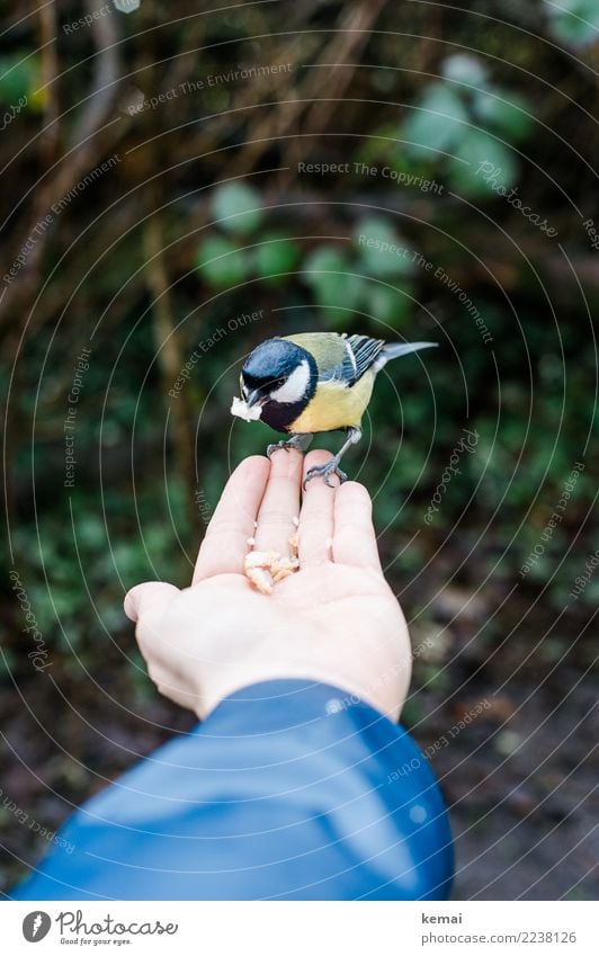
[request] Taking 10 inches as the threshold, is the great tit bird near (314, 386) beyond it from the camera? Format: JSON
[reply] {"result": true}
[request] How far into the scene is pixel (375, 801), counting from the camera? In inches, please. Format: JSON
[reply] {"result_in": 21.9}
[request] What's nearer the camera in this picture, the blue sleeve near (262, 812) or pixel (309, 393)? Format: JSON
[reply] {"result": "blue sleeve near (262, 812)"}
